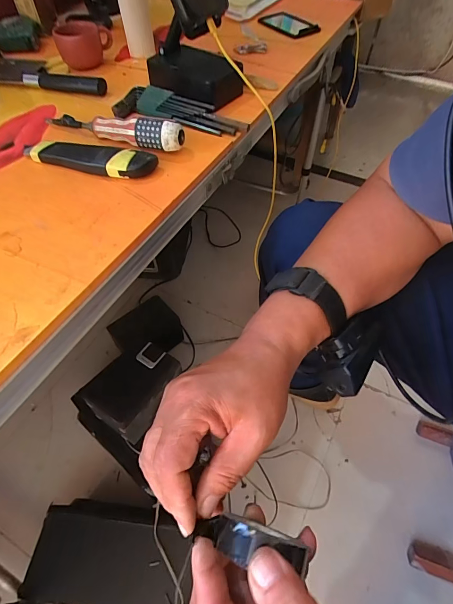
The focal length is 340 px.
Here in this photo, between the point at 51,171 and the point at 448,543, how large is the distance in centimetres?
85.0

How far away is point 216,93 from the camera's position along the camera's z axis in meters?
0.44

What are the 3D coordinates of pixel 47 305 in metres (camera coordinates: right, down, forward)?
(-0.141, 0.003, 0.269)

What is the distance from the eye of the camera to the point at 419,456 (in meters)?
0.70

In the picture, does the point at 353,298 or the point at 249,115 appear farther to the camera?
the point at 249,115

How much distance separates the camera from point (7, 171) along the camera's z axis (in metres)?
0.38

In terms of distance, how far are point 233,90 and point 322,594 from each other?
0.78m

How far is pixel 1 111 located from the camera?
1.527 feet

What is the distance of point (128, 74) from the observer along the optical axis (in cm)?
52.2

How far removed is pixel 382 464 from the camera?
2.262 ft

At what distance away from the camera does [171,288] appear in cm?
89.4

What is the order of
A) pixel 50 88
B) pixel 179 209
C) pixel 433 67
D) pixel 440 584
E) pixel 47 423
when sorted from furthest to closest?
pixel 433 67 → pixel 47 423 → pixel 440 584 → pixel 50 88 → pixel 179 209

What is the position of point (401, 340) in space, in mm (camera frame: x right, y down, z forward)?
(192, 43, 374)

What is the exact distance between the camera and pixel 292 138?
89.1 cm

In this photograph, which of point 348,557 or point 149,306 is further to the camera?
point 149,306

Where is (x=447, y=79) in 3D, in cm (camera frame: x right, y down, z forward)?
(90.8, -91.4, 140.2)

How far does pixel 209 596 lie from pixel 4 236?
325 millimetres

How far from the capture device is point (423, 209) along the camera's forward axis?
27.9 cm

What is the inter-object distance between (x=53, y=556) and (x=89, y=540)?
0.173 feet

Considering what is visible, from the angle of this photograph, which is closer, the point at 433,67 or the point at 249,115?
the point at 249,115

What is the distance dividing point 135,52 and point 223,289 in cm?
55.3

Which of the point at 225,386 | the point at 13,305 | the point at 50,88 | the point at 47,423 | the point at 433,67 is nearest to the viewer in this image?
the point at 225,386

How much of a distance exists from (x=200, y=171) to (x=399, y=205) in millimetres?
211
